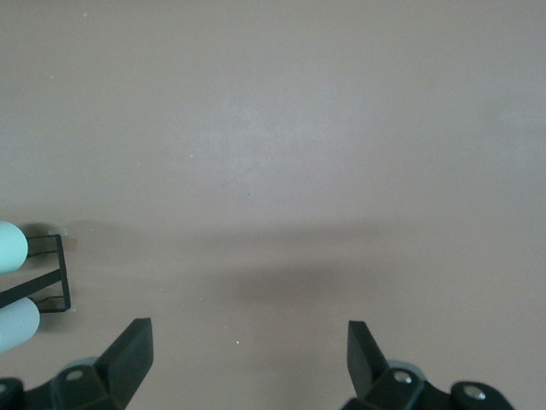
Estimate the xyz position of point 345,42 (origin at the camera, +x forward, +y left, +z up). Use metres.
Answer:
(0.526, -0.115, 0.258)

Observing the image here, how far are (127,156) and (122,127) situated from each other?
0.048 metres

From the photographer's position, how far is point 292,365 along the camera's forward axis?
571 mm

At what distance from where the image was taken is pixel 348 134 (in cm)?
53.9

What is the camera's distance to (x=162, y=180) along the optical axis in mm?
547

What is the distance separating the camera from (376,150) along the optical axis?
1.775 ft

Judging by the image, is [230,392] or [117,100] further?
[230,392]

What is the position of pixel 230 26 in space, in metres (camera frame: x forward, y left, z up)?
(0.525, 0.067, 0.283)

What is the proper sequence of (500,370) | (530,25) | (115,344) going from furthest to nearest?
(500,370) → (530,25) → (115,344)

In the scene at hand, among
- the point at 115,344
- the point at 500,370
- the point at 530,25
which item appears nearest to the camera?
the point at 115,344

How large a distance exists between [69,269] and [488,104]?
746 millimetres

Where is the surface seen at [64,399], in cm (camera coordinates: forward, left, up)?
(9.6, 6.0, -5.6)

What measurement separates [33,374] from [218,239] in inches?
15.79

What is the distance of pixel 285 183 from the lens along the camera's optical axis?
0.546m

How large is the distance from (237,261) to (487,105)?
48.2 cm

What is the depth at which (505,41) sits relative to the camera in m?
0.524

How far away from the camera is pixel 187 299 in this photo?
0.562 meters

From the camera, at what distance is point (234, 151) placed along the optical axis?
54.2 centimetres

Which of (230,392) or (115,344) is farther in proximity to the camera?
(230,392)

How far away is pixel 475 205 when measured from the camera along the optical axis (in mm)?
548

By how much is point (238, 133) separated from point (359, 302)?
13.70 inches

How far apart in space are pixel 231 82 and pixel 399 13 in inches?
11.35
